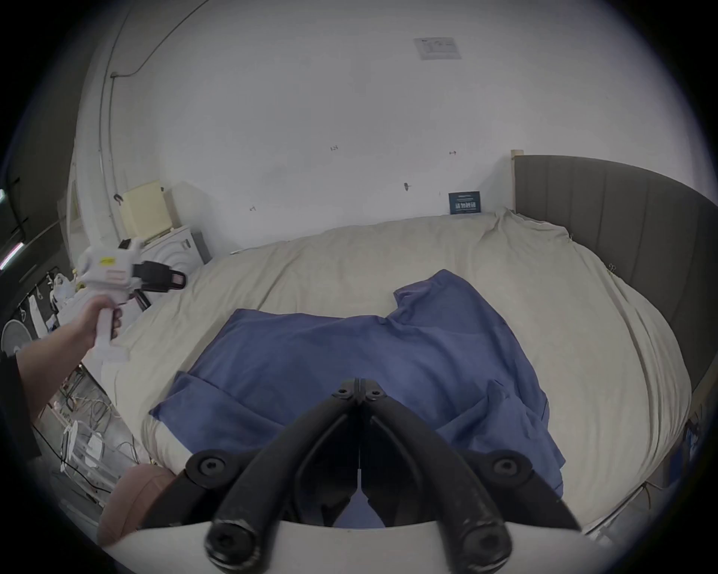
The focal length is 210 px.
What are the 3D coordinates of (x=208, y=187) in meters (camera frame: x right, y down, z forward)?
(-1.111, -0.734, 1.198)

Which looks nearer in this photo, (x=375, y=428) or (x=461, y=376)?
(x=375, y=428)

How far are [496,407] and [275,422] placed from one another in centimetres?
29.0

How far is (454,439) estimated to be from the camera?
177mm

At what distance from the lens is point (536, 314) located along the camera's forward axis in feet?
0.985

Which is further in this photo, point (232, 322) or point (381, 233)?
point (381, 233)

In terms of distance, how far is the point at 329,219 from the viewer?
3.894 ft

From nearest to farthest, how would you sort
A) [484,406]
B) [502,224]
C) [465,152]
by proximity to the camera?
[484,406] < [502,224] < [465,152]

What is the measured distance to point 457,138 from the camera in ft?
2.705

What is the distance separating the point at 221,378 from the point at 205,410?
0.075m

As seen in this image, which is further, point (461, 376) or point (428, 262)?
point (428, 262)

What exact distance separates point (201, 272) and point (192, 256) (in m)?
0.408

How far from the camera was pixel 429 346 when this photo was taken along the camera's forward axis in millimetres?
322

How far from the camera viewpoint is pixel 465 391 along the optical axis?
236 mm

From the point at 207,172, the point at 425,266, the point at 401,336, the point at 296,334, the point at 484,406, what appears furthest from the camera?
the point at 207,172

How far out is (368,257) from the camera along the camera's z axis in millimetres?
682

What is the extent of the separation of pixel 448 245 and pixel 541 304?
361mm

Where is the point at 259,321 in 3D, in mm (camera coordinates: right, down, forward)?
(-242, 82, 477)

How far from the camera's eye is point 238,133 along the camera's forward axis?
971 millimetres

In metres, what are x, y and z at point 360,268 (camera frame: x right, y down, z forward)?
(0.005, -0.057, 0.624)

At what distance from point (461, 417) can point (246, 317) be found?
0.518 m

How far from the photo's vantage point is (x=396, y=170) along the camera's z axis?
981 mm

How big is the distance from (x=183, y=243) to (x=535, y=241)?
1991 millimetres
